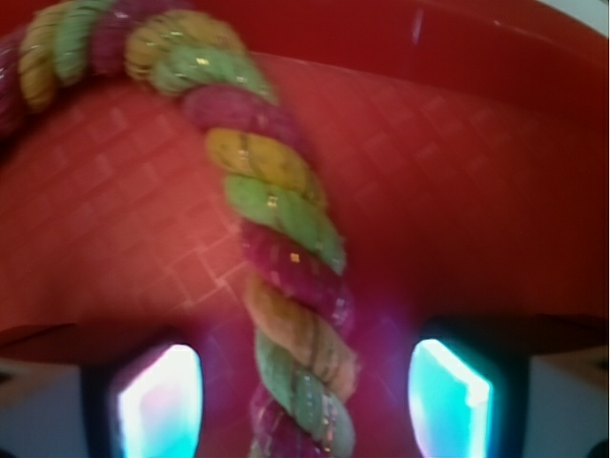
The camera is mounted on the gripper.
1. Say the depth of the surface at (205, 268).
67 millimetres.
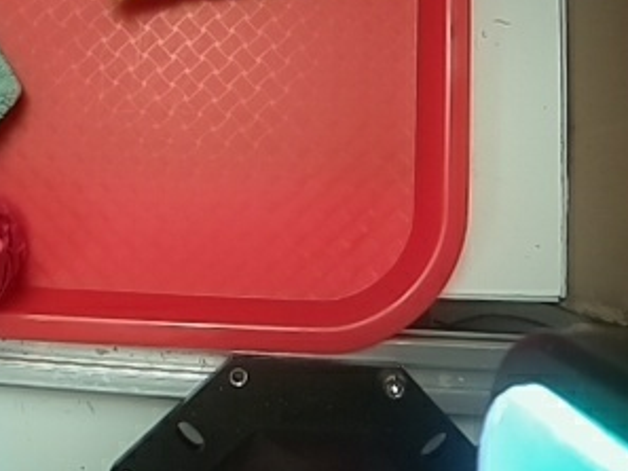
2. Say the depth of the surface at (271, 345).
282 millimetres.
